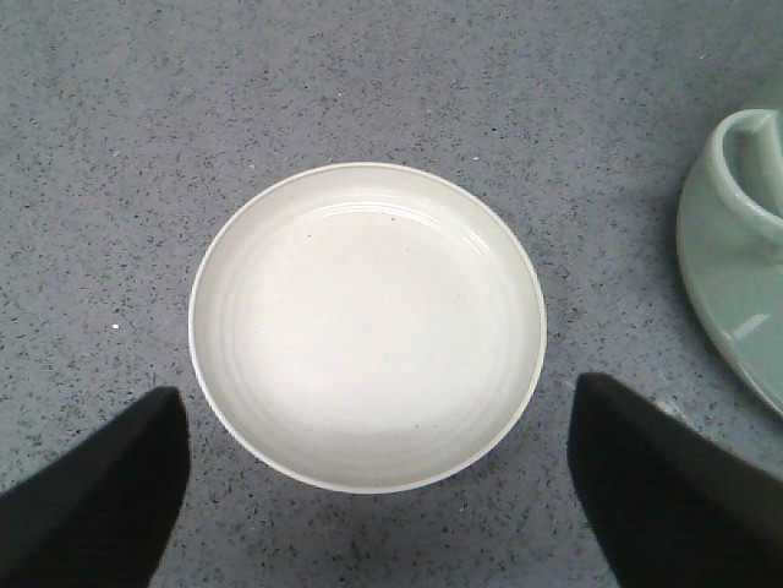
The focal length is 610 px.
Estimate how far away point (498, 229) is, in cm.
36.3
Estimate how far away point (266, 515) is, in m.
0.306
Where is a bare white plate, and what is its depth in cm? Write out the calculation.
Position in the image: (368, 321)
Edge pixels: (190, 328), (545, 328)
Span in the image = 545 - 190 = 355 px
Physical span ~ 19.0 cm
Distance from the camera = focal length * physical span / span in the image = 610 * 19.0 / 355 = 32.6 cm
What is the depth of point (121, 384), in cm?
33.5
